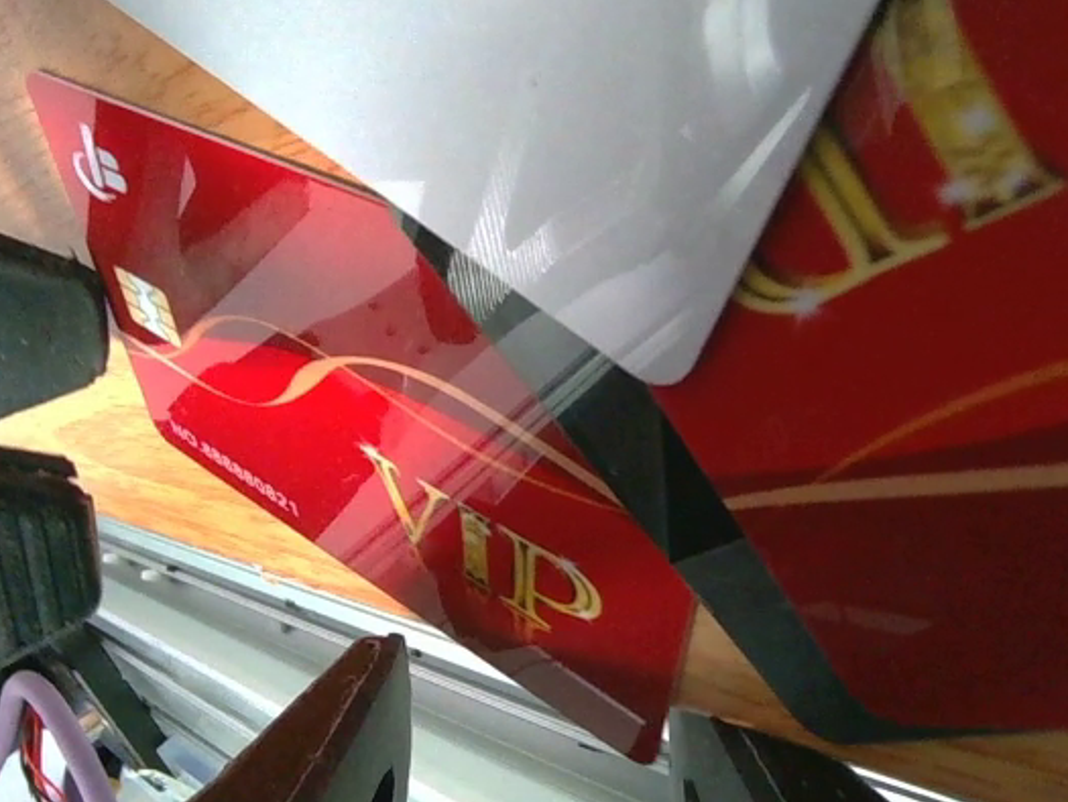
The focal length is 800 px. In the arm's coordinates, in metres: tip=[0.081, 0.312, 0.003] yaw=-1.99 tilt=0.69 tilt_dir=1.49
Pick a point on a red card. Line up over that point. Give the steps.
Red card: at (316, 367)
Where the gripper would land: (538, 680)
Offset right in the picture ~ -0.025 m
Offset up in the picture ~ 0.038 m
Picture right, in the arm's axes = (cos(yaw), sin(yaw)) = (cos(-1.99), sin(-1.99)) = (-0.407, -0.913)
Picture up, in the arm's axes = (-sin(yaw), cos(yaw)) = (0.913, -0.407)
Move = offset right * picture right + offset up * picture up = -0.025 * (-0.407, -0.913) + 0.038 * (0.913, -0.407) = (0.045, 0.007) m
Target = tip + move = (0.081, 0.312) + (0.045, 0.007) = (0.126, 0.319) m
Distance to move = sqrt(0.045**2 + 0.007**2) = 0.046 m
Already lined up (within 0.02 m)? 0.046 >= 0.02, so no
